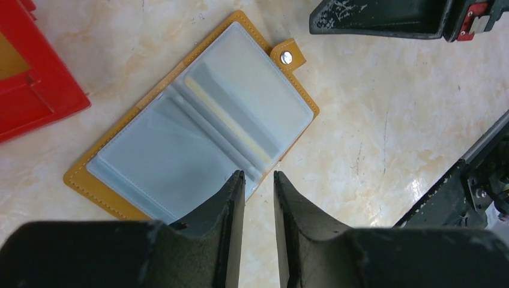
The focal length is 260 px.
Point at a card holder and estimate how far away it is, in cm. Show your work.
Position in the image: (221, 118)
Opposite edges: (156, 87), (254, 189)
Span in the image = √((254 - 156)² + (189 - 87)²) = 141 px
Actual span ≈ 10.1 cm
Distance = focal length × actual span / span in the image = 260 × 10.1 / 141 = 18.6 cm
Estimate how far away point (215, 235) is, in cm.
6.3
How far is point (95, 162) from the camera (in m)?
0.15
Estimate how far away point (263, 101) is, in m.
0.19
